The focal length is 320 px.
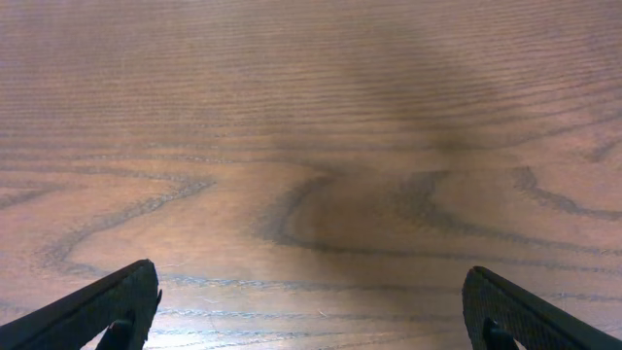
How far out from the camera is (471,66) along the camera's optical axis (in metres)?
0.24

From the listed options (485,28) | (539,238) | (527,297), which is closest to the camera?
(527,297)

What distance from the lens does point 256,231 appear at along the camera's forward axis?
7.88 inches

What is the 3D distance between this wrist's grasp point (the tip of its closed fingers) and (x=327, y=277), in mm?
101

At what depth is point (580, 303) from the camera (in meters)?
0.18

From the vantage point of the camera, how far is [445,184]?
0.682ft

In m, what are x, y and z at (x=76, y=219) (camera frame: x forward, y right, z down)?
(0.204, -0.152, 0.030)

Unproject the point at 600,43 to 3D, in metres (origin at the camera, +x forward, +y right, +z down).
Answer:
(0.241, 0.224, -0.100)

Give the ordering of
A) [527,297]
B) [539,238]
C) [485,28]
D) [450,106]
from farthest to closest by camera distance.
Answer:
1. [485,28]
2. [450,106]
3. [539,238]
4. [527,297]

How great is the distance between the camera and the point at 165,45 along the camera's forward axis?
24.6cm

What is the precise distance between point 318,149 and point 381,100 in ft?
0.20

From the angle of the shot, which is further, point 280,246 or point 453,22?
point 453,22

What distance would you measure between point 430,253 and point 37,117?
29.0cm

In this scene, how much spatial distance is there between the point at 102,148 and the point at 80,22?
11.9 centimetres

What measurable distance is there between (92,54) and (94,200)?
0.394 ft

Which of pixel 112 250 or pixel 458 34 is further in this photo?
pixel 458 34

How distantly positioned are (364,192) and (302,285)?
70 mm

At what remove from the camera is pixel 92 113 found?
22.8 centimetres

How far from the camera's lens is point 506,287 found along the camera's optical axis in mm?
78

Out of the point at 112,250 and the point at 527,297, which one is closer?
the point at 527,297

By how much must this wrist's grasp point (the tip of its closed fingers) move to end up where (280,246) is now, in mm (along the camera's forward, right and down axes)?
(102, -17, 11)

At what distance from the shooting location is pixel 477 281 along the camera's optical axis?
0.09 meters

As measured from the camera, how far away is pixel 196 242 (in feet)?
0.65

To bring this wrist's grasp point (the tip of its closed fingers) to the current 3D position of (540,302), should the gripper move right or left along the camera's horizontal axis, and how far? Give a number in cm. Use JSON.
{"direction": "right", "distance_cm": 5.2}

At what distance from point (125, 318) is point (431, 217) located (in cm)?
17.4

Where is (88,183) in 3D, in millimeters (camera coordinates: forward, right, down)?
(212, -148, 6)

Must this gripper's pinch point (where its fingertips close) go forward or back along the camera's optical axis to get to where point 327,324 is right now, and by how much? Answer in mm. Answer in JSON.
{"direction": "forward", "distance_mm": 88}
